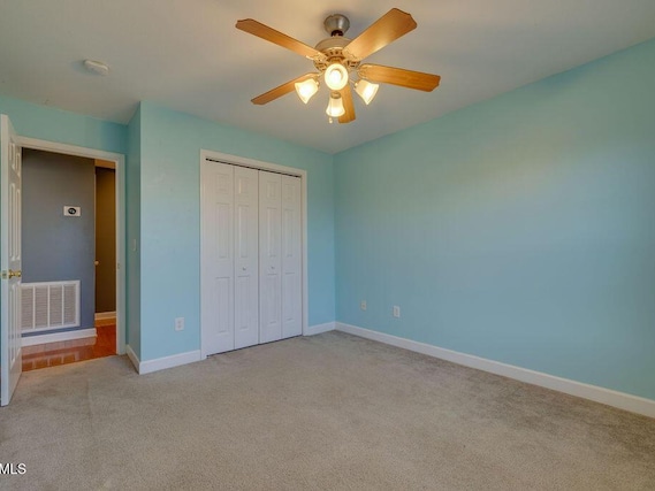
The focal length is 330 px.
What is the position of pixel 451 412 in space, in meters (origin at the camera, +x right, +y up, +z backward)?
(0.86, -1.15, -2.25)

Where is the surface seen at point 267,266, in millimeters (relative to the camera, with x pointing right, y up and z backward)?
(-722, -249, -3984)

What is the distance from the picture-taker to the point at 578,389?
7.99ft

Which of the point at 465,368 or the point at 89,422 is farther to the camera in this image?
the point at 465,368

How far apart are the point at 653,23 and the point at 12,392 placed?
500 cm

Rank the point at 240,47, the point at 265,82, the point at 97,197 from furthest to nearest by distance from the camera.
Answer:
the point at 97,197
the point at 265,82
the point at 240,47

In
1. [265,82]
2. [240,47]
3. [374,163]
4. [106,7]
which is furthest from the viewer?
[374,163]

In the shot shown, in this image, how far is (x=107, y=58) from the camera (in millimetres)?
2322

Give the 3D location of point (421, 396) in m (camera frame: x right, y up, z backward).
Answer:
(0.72, -1.15, -2.50)

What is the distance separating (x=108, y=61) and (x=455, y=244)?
3.23 metres

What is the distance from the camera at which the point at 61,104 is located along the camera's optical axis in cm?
303

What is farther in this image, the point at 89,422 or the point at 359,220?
the point at 359,220

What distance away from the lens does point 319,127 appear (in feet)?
11.8

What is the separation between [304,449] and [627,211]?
2.63m

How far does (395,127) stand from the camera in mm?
3615

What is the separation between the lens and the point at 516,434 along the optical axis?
6.50 ft

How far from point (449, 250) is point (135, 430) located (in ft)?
9.61

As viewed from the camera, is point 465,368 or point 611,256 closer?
point 611,256

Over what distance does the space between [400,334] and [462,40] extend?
9.34ft

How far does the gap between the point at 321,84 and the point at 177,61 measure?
42.2 inches

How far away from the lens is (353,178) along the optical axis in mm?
4324

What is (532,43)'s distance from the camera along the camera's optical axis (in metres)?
2.14

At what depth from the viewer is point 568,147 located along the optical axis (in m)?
2.50
